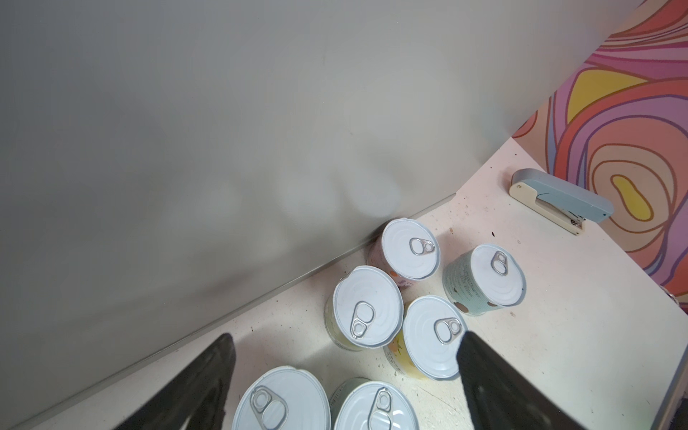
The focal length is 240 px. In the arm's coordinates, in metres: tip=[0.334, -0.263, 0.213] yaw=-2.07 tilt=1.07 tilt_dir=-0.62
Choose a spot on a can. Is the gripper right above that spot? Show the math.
Can: pixel (483, 280)
Going straight down, the gripper lands at: (308, 369)
Offset right in the picture ≈ 0.201 m
Offset up in the picture ≈ 0.086 m
Picture right, in the arm's axes = (cos(yaw), sin(yaw)) = (cos(-2.07), sin(-2.07)) = (-0.479, -0.878)
Picture up, in the arm's axes = (-sin(yaw), cos(yaw)) = (0.878, -0.479)
Move = offset right × picture right + offset up × picture up = 0.201 × (-0.479, -0.878) + 0.086 × (0.878, -0.479) = (-0.021, -0.218) m
Target = tip + move = (0.334, -0.263) + (-0.021, -0.218) = (0.313, -0.481) m
Distance to move = √((-0.021)² + (-0.218)²) = 0.219 m
Lined up (within 0.02 m)? 0.219 ≥ 0.02, so no
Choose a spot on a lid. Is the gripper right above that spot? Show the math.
Lid: pixel (283, 402)
Going straight down, the gripper lands at: (308, 369)
Offset right in the picture ≈ -0.018 m
Offset up in the picture ≈ -0.021 m
Picture right, in the arm's axes = (cos(yaw), sin(yaw)) = (cos(-2.07), sin(-2.07)) = (-0.479, -0.878)
Picture up, in the arm's axes = (-sin(yaw), cos(yaw)) = (0.878, -0.479)
Move = offset right × picture right + offset up × picture up = -0.018 × (-0.479, -0.878) + (-0.021) × (0.878, -0.479) = (-0.010, 0.026) m
Target = tip + move = (0.334, -0.263) + (-0.010, 0.026) = (0.324, -0.237) m
Distance to move = √((-0.010)² + 0.026²) = 0.028 m
Lined up (within 0.02 m)? 0.028 ≥ 0.02, so no
